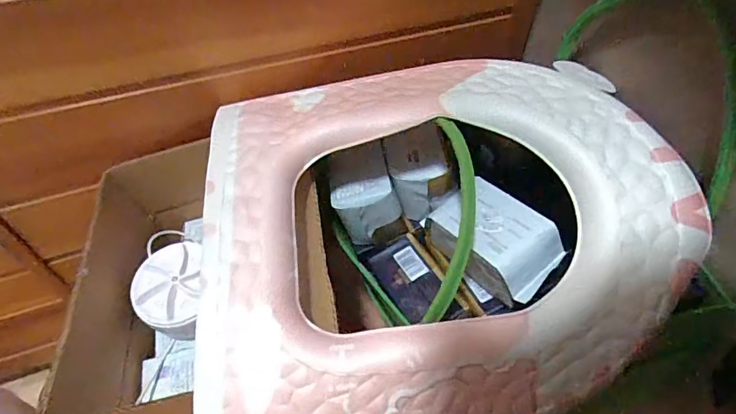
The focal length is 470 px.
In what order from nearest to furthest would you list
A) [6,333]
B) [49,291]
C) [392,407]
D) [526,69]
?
[392,407] → [526,69] → [49,291] → [6,333]

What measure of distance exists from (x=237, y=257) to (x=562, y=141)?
11.14 inches

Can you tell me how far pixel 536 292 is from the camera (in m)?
0.398

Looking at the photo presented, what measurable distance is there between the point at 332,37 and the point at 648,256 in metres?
0.347

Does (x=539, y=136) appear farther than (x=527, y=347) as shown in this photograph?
Yes

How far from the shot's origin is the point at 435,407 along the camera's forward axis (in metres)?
0.335

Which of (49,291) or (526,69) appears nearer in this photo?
(526,69)

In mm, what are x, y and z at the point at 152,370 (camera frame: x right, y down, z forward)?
(-211, 160, 464)

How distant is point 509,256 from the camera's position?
0.398 metres

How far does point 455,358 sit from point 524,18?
411mm

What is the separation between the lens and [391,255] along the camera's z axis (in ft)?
1.631

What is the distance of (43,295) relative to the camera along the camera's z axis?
58.3 centimetres

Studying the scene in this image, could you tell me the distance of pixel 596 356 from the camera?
0.352 metres

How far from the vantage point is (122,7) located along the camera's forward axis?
0.394 meters

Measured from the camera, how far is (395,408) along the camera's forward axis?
32.9cm

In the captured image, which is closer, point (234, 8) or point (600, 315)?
point (600, 315)

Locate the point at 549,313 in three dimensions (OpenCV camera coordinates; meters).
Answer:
(0.132, 0.078, 0.344)

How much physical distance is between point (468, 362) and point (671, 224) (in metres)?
0.197

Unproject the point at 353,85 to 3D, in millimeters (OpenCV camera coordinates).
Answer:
(-14, -116, 453)

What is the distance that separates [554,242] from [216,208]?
0.281m

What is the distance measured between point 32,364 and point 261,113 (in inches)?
21.51

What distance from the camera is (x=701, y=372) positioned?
0.416 metres

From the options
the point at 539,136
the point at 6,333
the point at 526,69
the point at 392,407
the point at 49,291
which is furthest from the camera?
the point at 6,333
